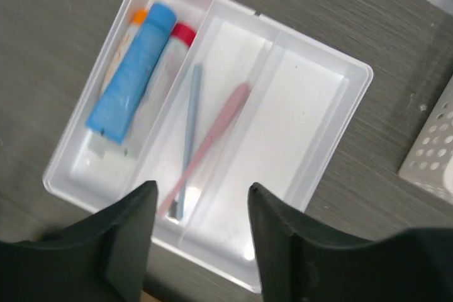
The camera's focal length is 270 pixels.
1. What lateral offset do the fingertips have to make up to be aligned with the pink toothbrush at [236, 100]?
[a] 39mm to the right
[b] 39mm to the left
a
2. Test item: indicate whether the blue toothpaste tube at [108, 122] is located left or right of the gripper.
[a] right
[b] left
b
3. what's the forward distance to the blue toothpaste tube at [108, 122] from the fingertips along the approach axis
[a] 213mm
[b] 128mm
b
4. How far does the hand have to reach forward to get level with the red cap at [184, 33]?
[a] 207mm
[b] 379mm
a
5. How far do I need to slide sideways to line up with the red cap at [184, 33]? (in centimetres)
2.0cm to the left
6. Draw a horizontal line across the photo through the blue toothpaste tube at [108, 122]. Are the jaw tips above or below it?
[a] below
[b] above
a
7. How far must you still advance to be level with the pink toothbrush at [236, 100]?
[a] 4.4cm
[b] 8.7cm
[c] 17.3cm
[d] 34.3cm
c
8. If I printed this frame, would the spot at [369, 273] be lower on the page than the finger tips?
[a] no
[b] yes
b
